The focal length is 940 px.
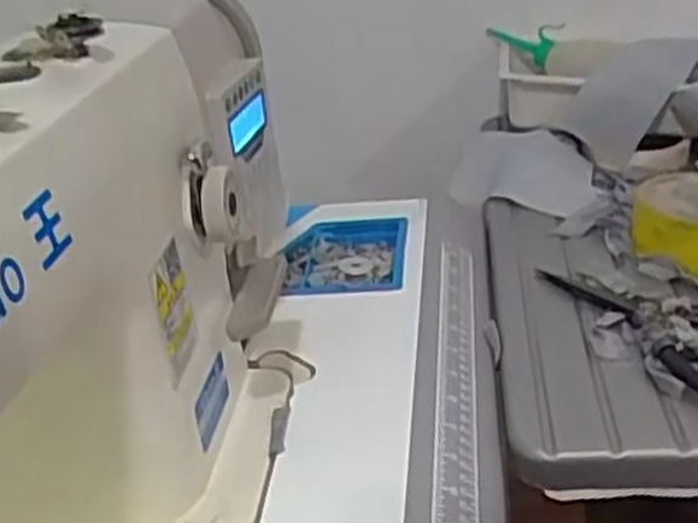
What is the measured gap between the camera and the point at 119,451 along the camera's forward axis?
1.418ft

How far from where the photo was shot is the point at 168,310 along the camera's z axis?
0.45 metres

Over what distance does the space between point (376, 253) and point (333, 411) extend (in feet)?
0.65

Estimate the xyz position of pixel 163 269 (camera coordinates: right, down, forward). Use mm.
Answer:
(-88, 4, 443)

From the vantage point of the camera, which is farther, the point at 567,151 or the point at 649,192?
the point at 567,151

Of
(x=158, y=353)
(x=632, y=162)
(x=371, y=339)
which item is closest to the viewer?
(x=158, y=353)

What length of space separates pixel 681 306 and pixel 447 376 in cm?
16.6

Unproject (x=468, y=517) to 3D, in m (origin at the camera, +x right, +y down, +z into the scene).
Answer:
(0.058, 0.125, 0.459)

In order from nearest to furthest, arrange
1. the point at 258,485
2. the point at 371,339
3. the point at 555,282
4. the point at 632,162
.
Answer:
the point at 258,485
the point at 371,339
the point at 555,282
the point at 632,162

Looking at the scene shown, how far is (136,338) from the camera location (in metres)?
0.42

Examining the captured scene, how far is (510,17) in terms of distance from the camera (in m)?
0.92

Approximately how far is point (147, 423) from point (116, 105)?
0.485 ft

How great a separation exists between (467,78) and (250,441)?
64.0cm

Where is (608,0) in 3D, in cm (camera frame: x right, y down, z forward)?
(25.7, -25.9, 93.0)

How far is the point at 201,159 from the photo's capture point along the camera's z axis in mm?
483

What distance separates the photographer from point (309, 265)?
70.0 centimetres

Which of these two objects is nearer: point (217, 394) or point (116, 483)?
point (116, 483)

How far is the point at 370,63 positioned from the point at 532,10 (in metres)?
0.18

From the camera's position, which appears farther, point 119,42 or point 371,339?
point 371,339

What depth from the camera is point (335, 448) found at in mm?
514

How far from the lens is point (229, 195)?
1.603 feet

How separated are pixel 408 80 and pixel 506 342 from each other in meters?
0.50

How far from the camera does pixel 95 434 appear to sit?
0.42 metres
